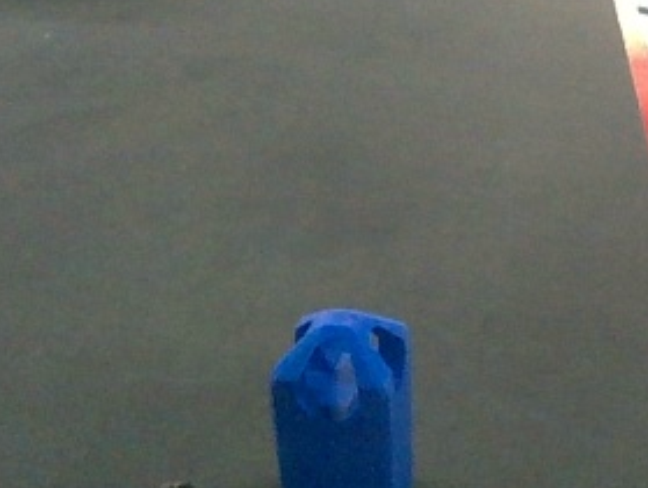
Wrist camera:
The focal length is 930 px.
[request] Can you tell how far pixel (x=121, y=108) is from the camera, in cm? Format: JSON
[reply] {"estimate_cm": 87.2}
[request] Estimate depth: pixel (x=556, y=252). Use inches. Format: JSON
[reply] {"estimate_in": 23.1}
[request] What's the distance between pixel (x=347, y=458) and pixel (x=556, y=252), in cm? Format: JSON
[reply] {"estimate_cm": 28.9}
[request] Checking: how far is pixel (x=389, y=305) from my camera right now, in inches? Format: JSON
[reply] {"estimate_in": 21.1}
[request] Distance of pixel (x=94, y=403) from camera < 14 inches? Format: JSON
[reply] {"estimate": false}
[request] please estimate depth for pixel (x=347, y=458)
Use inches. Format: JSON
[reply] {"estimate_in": 13.6}
